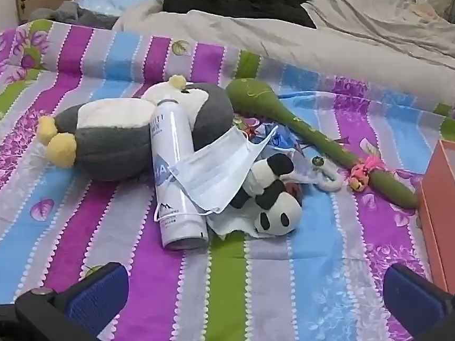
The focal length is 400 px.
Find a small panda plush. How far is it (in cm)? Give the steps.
Pixel: (279, 217)
Edges: (255, 228), (293, 165)
Span in the image = √((293 − 255)² + (228 − 165)²) = 74 px
Real span ≈ 9.9 cm
Depth = focal length × real span ÷ span in the image = 400 × 9.9 ÷ 74 = 53.5 cm
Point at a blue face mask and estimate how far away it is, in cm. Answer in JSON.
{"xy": [215, 171], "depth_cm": 54.0}
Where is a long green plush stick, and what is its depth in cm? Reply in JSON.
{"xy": [250, 96], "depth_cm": 77.5}
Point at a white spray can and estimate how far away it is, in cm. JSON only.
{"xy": [183, 228], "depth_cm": 47.6}
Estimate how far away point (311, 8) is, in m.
1.18
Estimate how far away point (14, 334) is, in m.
0.08
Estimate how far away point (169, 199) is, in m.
0.49
